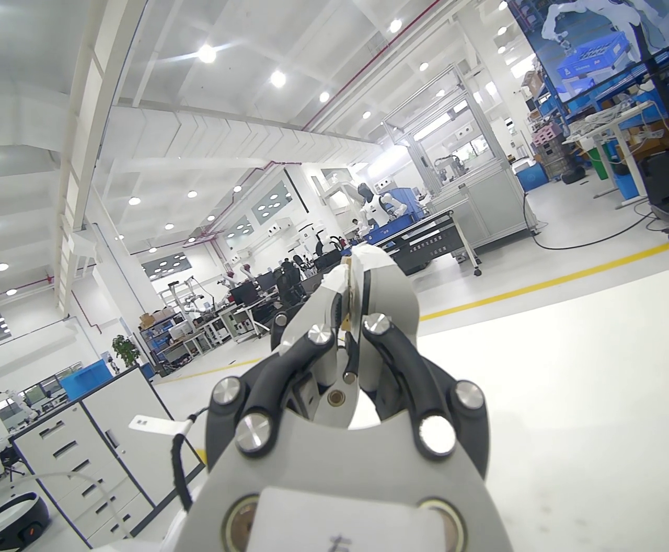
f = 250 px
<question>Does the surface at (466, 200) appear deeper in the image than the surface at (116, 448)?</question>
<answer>Yes.</answer>
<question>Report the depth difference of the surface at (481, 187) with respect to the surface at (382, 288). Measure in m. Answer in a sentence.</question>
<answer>My estimate is 2.63m.</answer>
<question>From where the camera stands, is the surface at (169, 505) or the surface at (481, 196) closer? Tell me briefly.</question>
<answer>The surface at (169, 505), I think.</answer>
